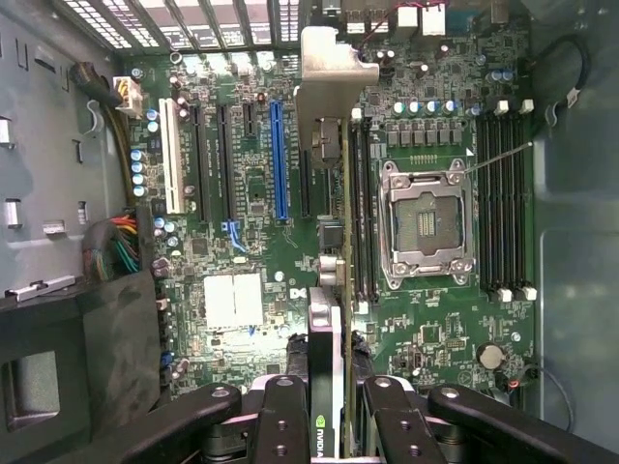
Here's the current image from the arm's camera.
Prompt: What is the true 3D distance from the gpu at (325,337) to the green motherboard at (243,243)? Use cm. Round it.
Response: 18

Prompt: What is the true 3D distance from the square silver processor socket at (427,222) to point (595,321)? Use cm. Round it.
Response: 13

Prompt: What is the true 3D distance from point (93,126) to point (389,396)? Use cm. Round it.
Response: 25

